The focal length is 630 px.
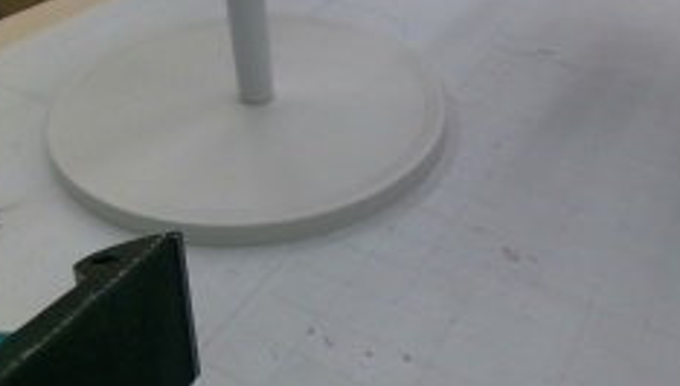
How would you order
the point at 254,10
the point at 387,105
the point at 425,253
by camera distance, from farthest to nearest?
the point at 387,105 > the point at 254,10 > the point at 425,253

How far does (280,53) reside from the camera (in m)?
0.402

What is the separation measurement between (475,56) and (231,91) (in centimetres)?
16.5

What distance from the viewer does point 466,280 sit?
268mm

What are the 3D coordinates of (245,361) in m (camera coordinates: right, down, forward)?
(-0.034, 0.063, 0.241)

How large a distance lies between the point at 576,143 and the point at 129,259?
30.4cm

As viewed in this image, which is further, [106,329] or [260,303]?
[260,303]

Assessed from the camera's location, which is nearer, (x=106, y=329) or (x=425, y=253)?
(x=106, y=329)

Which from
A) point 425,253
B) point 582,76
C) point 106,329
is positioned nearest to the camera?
point 106,329

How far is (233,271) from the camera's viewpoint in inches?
10.91

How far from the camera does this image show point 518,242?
0.934 feet

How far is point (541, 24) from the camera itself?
0.461m

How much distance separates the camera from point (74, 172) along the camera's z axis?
1.036 ft

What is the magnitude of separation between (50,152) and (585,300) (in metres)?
0.261

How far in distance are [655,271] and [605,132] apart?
4.39 inches

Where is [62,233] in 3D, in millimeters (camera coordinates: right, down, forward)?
(-121, 19, 299)

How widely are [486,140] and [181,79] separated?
6.94 inches

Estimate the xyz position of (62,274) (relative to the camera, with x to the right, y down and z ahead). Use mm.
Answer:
(-114, 34, 280)

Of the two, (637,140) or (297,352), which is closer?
(297,352)

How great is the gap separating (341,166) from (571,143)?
13.3 centimetres

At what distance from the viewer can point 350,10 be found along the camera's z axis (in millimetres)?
478

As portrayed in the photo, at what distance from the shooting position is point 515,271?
271 mm

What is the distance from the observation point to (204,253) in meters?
0.286
